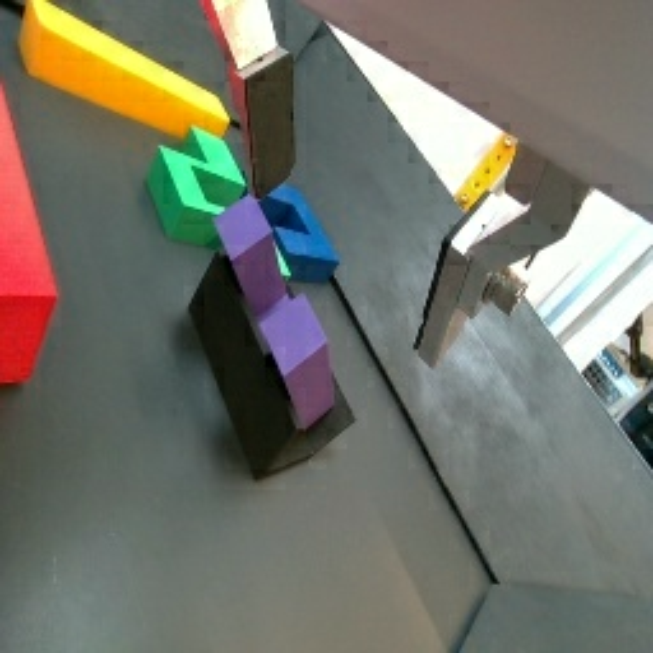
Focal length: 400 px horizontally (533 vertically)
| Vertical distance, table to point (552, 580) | 38 mm |
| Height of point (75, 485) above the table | 0 mm |
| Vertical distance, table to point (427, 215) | 112 mm |
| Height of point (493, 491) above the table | 34 mm |
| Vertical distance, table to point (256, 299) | 45 mm |
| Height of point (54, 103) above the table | 0 mm |
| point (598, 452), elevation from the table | 119 mm |
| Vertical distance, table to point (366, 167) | 87 mm |
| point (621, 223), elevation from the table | 263 mm |
